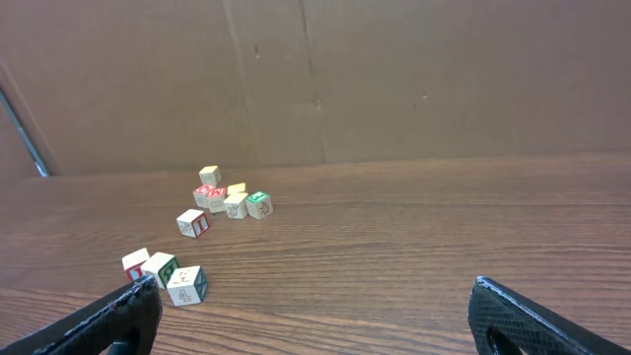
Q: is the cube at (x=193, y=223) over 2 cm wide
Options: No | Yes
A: Yes
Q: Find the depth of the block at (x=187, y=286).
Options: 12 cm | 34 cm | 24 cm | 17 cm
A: 34 cm
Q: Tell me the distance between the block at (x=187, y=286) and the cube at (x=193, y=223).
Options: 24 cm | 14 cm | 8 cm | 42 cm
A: 14 cm
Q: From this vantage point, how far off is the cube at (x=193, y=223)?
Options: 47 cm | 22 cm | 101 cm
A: 47 cm
